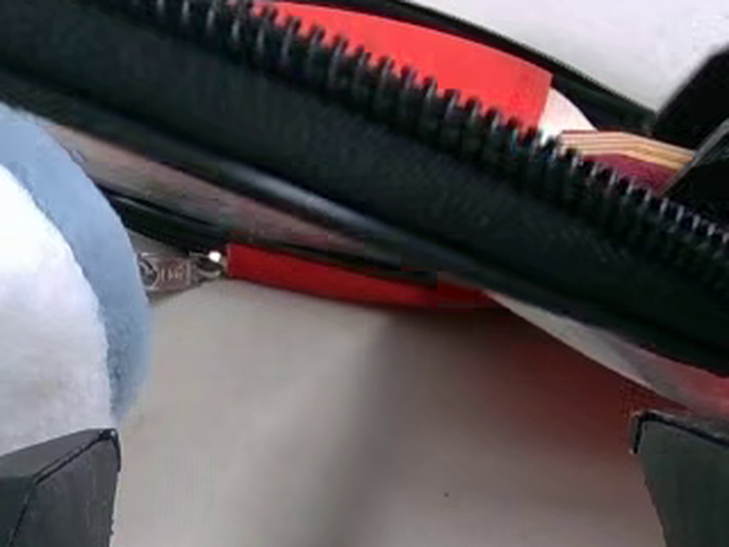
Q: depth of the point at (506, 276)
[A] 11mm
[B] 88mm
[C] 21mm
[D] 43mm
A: B
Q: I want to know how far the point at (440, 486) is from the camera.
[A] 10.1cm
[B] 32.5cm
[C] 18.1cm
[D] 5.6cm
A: C
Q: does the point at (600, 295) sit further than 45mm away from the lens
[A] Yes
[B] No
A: A
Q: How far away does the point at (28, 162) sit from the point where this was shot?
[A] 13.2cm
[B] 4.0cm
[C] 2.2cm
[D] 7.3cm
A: A
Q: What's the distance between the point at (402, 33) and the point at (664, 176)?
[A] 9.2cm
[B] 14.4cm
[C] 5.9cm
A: A
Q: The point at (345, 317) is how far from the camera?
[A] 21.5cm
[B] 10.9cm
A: A
